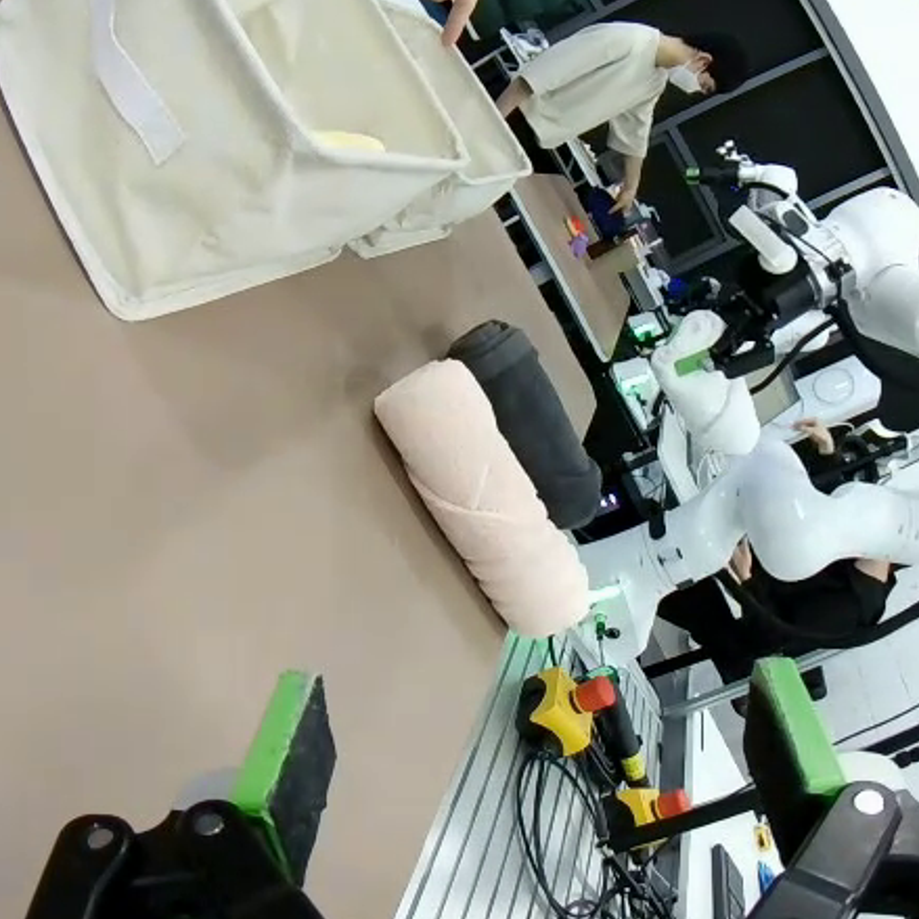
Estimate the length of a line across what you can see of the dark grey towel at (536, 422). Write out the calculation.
Real size ≈ 20.6 cm
Edges: (476, 326), (593, 515)
Size in the image = sqrt((593 - 476)^2 + (515 - 326)^2) = 222 px
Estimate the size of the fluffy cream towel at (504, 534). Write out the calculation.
Real size ≈ 21.6 cm
Edges: (410, 373), (560, 630)
Size in the image = sqrt((560 - 410)^2 + (630 - 373)^2) = 298 px
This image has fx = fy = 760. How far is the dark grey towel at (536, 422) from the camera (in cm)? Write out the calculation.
Distance from the camera = focal length * real size / size in the image = 760 * 20.6 / 222 = 70.5 cm
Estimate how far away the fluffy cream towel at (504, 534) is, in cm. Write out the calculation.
Distance from the camera = focal length * real size / size in the image = 760 * 21.6 / 298 = 55.1 cm
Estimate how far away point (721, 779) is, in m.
1.299
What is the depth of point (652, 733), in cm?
119.9
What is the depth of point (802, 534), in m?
0.934
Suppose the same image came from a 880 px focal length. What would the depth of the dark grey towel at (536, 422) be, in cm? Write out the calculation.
Distance from the camera = focal length * real size / size in the image = 880 * 20.6 / 222 = 81.7 cm
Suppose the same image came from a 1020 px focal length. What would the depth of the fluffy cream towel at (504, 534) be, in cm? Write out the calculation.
Distance from the camera = focal length * real size / size in the image = 1020 * 21.6 / 298 = 73.9 cm
